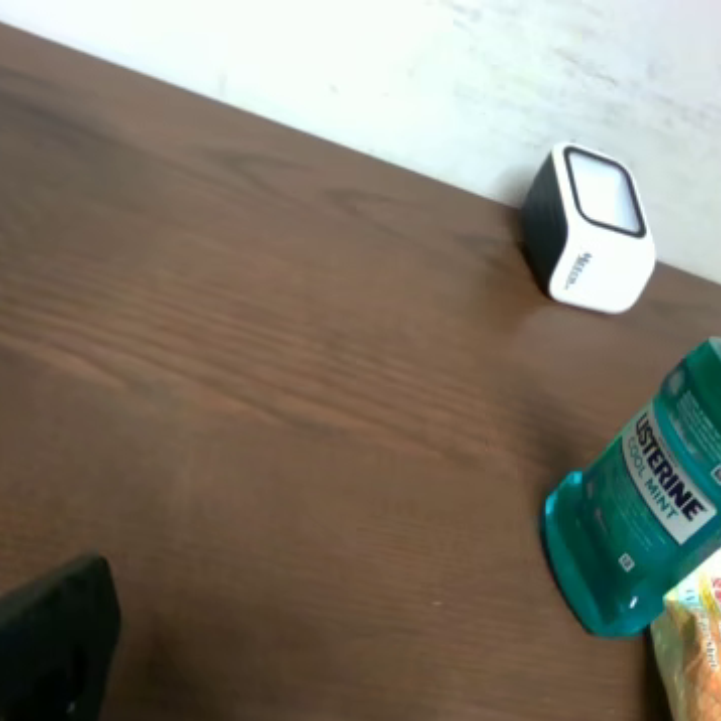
How far are the gripper fingertips from the bottle? Give it in meters. -> 0.184 m
